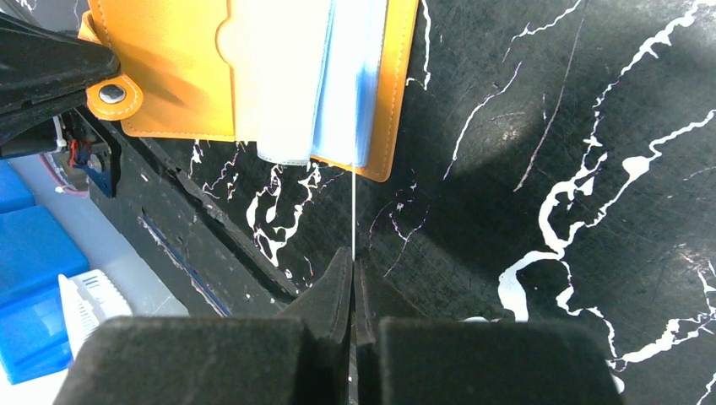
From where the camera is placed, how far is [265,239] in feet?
0.82

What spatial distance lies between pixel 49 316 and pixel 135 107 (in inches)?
20.52

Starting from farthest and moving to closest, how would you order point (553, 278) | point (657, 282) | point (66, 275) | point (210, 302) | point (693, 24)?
point (66, 275), point (210, 302), point (553, 278), point (657, 282), point (693, 24)

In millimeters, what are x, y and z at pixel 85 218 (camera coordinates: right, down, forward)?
(-339, 15, 450)

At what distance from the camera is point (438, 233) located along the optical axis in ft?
0.56

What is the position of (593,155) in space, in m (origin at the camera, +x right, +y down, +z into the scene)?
(0.081, -0.018, 0.126)

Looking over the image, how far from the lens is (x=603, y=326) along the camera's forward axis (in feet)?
0.47

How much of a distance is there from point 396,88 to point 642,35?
0.08 metres

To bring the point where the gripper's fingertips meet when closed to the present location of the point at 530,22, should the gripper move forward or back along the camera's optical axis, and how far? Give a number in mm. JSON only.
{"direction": "back", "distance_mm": 26}

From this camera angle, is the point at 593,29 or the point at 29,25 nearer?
the point at 593,29

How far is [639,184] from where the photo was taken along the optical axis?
12.1cm

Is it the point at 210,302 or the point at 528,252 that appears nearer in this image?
the point at 528,252

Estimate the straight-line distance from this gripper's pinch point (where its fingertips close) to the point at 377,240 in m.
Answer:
0.05

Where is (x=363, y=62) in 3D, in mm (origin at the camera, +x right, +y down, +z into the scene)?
(2, -62, 157)

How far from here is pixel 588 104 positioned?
12.2cm

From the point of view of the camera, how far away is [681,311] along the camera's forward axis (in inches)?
4.95

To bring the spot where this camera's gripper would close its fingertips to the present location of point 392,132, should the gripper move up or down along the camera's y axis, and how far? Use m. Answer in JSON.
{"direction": "up", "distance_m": 0.052}

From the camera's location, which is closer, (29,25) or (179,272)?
(29,25)

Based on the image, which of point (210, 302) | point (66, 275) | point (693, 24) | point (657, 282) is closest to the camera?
point (693, 24)

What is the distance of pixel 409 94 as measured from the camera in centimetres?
15.7

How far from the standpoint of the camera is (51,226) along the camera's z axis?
510 millimetres

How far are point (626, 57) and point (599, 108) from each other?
1.6 cm

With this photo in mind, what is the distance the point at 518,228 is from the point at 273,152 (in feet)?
0.38

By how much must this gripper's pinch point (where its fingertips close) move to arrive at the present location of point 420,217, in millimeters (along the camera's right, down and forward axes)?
(31, -14, 25)

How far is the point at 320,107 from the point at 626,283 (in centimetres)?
14.3

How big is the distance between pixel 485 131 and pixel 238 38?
127 mm

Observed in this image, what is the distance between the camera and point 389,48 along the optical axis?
0.15 m
